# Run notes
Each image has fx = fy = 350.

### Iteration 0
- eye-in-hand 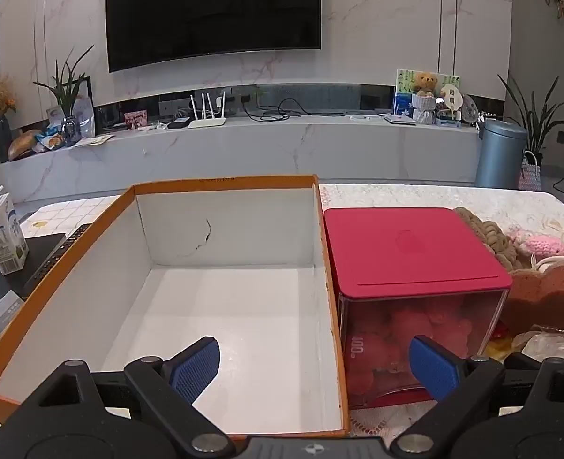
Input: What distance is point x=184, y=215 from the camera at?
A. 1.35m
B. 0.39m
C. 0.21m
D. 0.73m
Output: B
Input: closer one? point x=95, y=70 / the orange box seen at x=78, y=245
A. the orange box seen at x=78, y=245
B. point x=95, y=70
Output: A
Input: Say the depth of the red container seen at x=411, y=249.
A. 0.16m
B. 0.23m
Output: B

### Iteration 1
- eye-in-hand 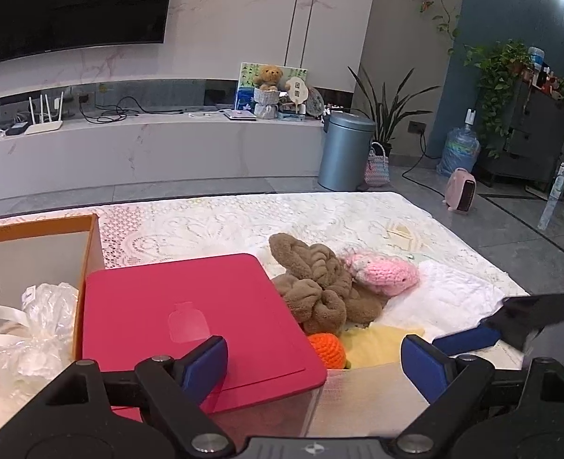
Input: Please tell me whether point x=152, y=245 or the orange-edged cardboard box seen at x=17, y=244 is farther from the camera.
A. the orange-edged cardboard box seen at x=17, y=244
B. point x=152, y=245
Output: B
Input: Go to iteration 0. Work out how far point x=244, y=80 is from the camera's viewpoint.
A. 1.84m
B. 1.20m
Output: A
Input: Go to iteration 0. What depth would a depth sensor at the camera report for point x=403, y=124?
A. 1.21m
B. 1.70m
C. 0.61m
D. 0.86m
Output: B
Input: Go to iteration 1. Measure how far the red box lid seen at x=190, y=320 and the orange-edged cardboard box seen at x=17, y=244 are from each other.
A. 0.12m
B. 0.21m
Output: B
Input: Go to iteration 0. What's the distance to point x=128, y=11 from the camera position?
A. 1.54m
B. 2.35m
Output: A
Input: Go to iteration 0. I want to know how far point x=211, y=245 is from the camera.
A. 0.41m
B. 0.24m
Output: A
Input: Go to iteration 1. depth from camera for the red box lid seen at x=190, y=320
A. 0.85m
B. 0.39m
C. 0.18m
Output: C
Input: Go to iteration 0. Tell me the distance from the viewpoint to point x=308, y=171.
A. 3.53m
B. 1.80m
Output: B
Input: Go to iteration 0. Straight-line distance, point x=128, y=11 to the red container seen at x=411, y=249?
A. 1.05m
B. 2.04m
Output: B
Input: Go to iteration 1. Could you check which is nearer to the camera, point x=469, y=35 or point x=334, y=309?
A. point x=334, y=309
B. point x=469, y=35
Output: A
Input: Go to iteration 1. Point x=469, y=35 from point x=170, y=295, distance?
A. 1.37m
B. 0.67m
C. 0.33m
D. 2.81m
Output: D
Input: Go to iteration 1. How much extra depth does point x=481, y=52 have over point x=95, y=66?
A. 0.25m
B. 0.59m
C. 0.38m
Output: B
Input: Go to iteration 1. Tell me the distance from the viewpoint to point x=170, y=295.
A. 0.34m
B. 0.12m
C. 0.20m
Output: C
